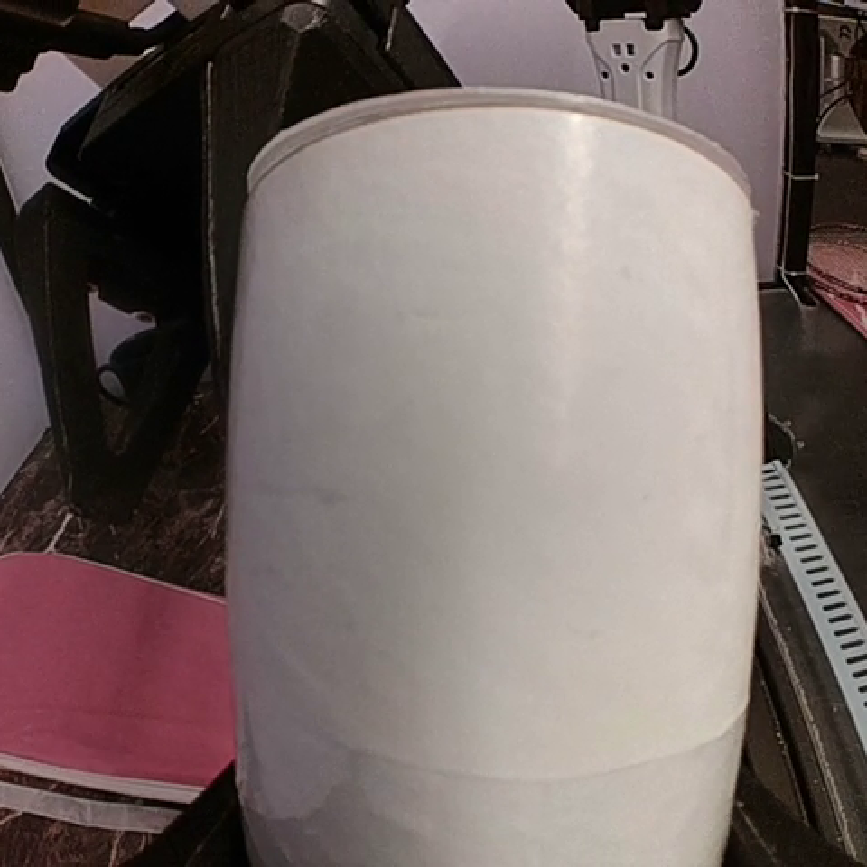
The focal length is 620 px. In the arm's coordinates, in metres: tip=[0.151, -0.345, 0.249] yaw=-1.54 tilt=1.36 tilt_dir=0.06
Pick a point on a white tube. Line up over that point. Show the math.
White tube: pixel (494, 438)
Going straight down, the gripper lands at: (480, 765)
Gap right in the picture: about 0.010 m
Gap up in the picture: about -0.006 m, after correcting for the viewing angle (in raw pixels, the point is above the landing spot)
Picture right, in the arm's axes = (cos(yaw), sin(yaw)) = (cos(-1.54), sin(-1.54)) = (0.031, -1.000)
Picture up, in the arm's axes = (-sin(yaw), cos(yaw)) = (1.000, 0.031)
Move = gap right * picture right + gap up * picture up = 0.010 * (0.031, -1.000) + (-0.006) * (1.000, 0.031) = (-0.006, -0.010) m
Target = tip + move = (0.151, -0.345) + (-0.006, -0.010) = (0.145, -0.355) m
Length of the move = sqrt((-0.006)^2 + (-0.010)^2) = 0.012 m
Lined up already (within 0.02 m)? 0.012 < 0.02, so yes
